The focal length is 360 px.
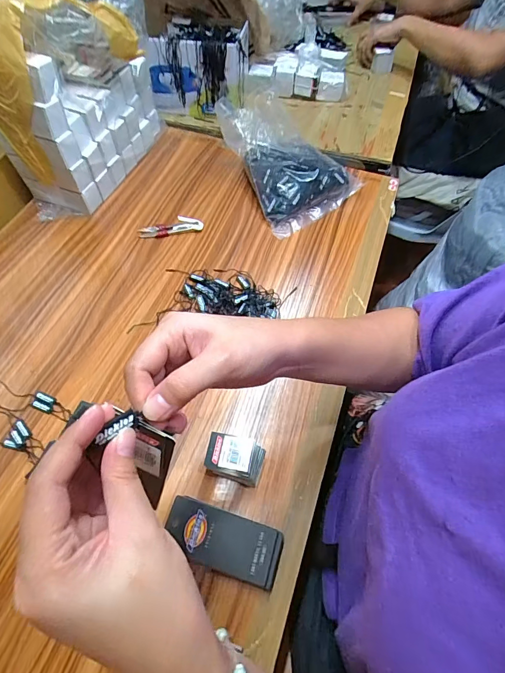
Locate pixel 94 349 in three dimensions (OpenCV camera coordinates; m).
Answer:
(-0.214, 0.017, 0.488)

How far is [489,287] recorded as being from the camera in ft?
0.948

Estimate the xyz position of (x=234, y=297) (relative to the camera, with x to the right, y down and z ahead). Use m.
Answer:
(-0.026, -0.056, 0.522)

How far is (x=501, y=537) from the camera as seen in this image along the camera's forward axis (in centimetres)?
19.6

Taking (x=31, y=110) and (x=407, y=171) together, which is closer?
(x=31, y=110)

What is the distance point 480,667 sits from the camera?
17.3 centimetres

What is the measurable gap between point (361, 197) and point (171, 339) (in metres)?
0.554

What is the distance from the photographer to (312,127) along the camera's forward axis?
74.8 centimetres

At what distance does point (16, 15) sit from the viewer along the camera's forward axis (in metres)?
0.418

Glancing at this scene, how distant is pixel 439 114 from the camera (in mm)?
1088

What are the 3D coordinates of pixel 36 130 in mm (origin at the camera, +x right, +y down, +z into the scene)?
(-310, -296, 511)

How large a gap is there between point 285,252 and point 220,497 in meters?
0.373

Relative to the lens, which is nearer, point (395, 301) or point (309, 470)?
point (309, 470)

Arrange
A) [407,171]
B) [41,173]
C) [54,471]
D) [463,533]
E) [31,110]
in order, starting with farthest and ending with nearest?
[407,171], [41,173], [31,110], [463,533], [54,471]

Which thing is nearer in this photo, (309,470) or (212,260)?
(309,470)

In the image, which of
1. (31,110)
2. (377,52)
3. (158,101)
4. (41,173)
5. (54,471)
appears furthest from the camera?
(377,52)

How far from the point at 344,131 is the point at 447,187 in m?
0.529

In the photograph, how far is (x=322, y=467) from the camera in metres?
0.423

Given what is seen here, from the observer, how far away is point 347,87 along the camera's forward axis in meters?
0.813

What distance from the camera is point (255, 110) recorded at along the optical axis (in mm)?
686

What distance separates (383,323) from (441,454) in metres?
0.134

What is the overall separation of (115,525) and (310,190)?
0.569 m

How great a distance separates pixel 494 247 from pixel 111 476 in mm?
779
